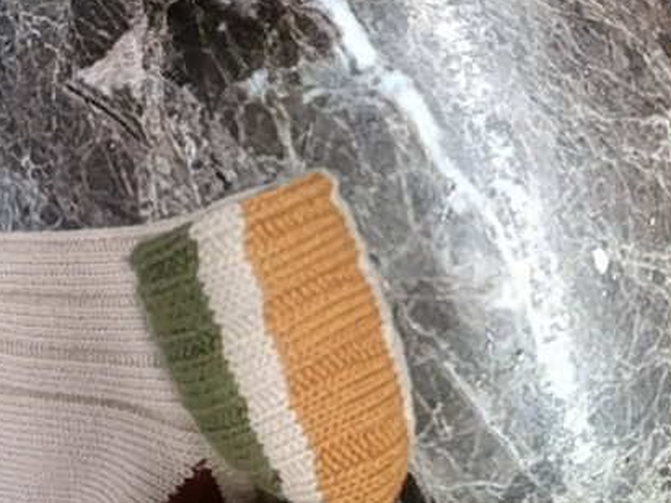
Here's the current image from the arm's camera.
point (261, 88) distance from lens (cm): 10.5
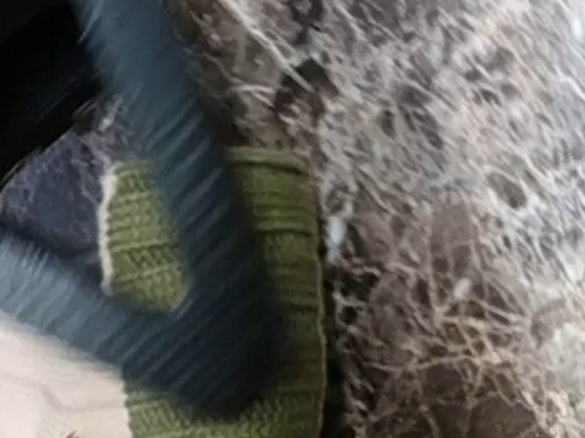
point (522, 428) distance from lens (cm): 9.2
